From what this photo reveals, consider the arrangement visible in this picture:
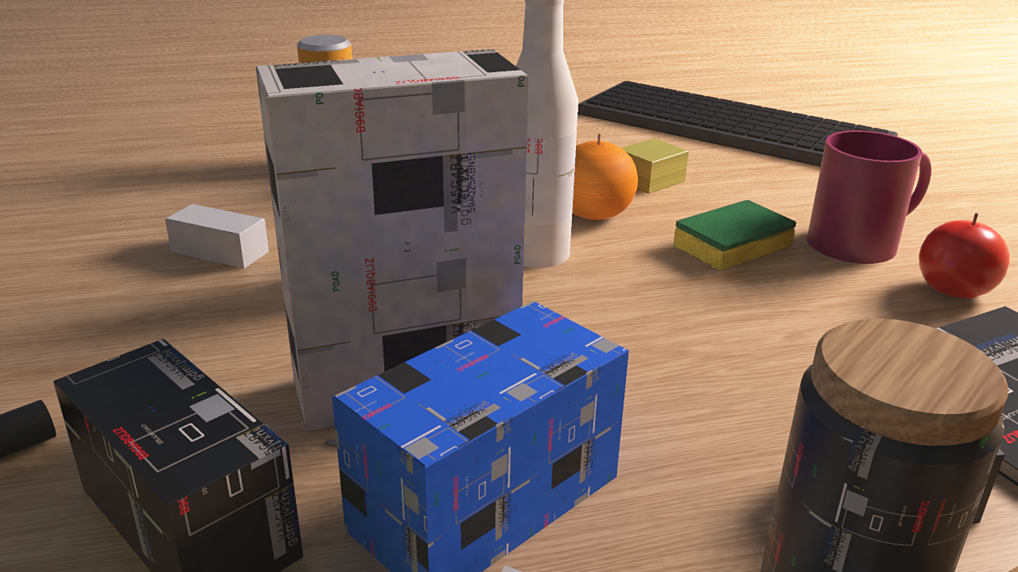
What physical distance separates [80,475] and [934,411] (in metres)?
0.439

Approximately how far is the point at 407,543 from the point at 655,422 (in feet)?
0.671

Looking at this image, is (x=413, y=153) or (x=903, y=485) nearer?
(x=903, y=485)

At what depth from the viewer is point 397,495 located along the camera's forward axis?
1.397 ft

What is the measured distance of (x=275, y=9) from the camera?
162.4 cm

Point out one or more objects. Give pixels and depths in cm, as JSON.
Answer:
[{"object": "keyboard", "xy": [718, 121], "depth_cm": 105.7}, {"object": "box", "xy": [180, 465], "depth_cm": 41.6}]

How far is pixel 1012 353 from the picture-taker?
634mm

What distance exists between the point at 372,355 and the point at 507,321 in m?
0.096

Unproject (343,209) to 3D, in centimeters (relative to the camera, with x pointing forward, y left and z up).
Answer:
(49.8, 9.3, 4.3)

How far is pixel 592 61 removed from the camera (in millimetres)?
1347

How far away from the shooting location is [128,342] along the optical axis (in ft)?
2.122

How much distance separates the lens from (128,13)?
1.582m

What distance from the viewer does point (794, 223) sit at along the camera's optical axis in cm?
78.8

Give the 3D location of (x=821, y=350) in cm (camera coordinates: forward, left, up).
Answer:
(36.9, -12.9, -2.7)

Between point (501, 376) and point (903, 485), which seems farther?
point (501, 376)

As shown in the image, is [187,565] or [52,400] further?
[52,400]

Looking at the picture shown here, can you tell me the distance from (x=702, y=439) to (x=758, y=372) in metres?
0.092

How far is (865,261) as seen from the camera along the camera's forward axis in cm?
77.5
